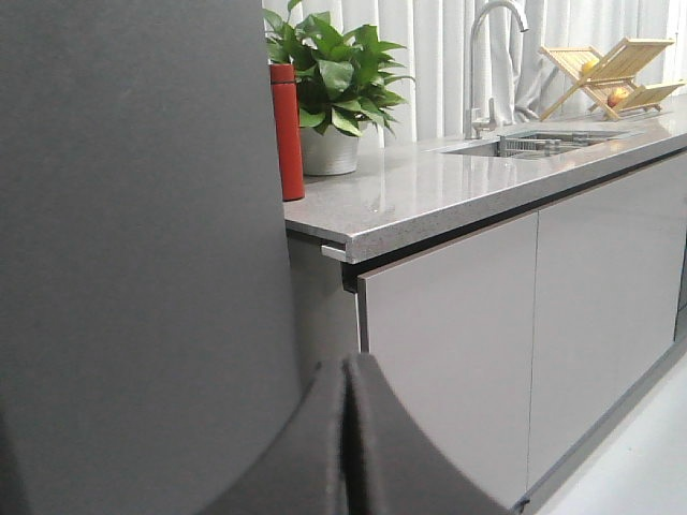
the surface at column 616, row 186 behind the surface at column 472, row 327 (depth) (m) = 0.32
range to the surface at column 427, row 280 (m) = 0.82
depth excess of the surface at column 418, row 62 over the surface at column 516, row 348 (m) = 0.69
